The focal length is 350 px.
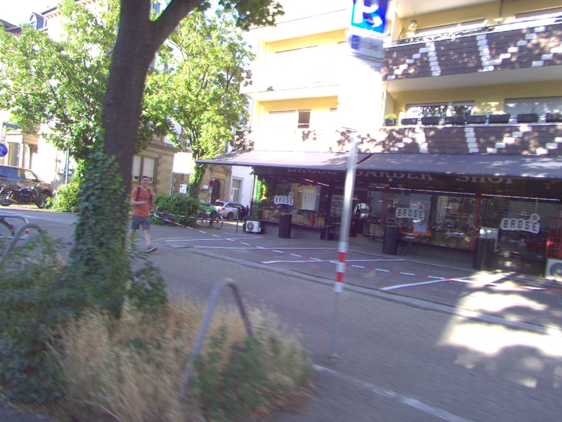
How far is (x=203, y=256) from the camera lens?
852 centimetres

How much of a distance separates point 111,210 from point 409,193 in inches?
672

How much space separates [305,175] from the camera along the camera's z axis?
592 inches

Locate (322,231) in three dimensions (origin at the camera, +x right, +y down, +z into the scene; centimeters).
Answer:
(185, 87, 1518)

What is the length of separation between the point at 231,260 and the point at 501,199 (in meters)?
13.7

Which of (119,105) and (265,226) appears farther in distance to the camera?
(265,226)

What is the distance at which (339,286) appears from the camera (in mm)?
6873

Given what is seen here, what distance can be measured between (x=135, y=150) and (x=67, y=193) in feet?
56.6

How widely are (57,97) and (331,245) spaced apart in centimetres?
1755

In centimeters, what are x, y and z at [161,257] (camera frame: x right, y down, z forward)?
(-274, 102, 802)

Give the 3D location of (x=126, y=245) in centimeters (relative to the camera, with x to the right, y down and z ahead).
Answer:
(-174, 38, 398)

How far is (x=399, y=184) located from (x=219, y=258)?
756cm

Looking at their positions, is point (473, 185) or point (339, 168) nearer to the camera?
point (339, 168)

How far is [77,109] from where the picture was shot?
54.3ft

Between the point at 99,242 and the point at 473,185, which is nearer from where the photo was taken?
the point at 99,242

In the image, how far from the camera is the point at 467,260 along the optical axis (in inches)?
469

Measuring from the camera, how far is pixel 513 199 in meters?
15.9

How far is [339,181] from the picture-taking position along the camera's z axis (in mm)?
14723

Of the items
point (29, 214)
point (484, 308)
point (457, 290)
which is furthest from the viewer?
point (29, 214)

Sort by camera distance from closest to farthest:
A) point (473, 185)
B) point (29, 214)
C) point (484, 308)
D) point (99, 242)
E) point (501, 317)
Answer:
point (99, 242), point (501, 317), point (484, 308), point (473, 185), point (29, 214)

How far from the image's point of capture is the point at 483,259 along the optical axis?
10.6 m

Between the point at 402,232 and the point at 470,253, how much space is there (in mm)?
2411

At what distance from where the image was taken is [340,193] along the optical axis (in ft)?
49.8
